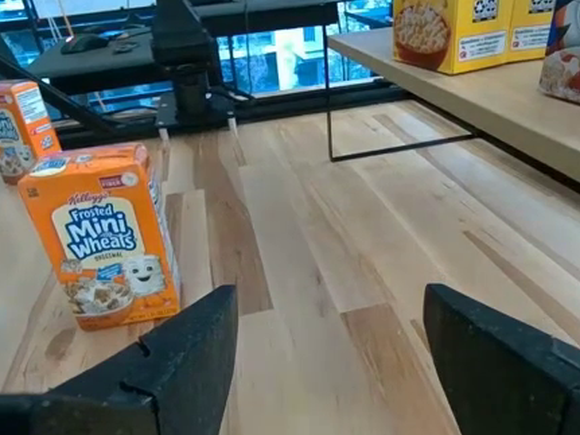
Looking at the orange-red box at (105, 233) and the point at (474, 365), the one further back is the orange-red box at (105, 233).
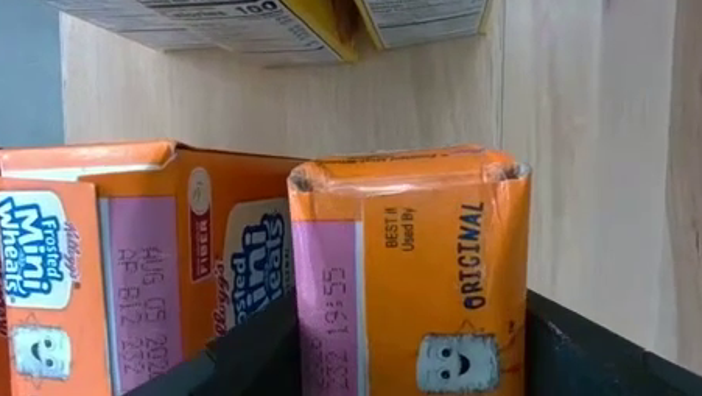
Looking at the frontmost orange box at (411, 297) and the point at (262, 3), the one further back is the point at (262, 3).
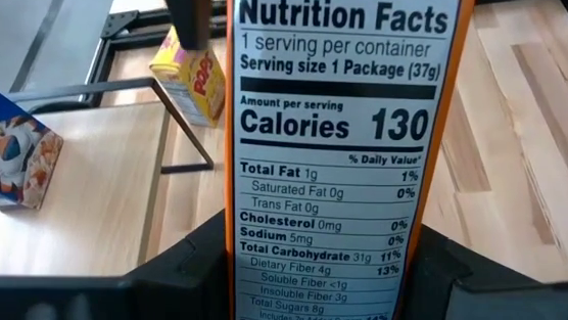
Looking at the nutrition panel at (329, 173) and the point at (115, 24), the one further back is the point at (115, 24).
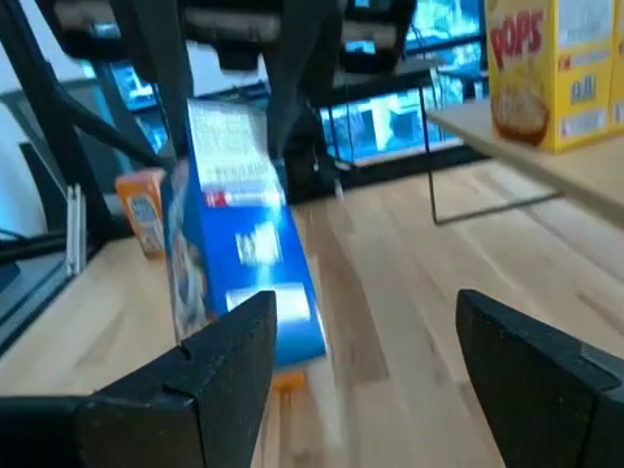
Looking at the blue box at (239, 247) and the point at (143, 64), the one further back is the point at (143, 64).
